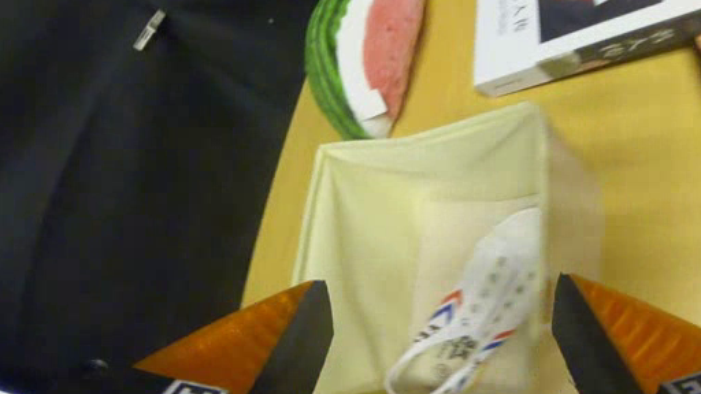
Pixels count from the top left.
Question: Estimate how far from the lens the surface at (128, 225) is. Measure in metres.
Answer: 0.920 m.

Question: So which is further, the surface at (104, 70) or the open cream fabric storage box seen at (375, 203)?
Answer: The surface at (104, 70).

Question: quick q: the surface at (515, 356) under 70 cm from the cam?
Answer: Yes.

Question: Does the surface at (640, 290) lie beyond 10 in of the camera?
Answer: Yes.

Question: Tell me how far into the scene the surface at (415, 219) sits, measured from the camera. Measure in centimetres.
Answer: 50.1 cm.

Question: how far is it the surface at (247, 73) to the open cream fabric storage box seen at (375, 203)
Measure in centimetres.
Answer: 79.9 cm.

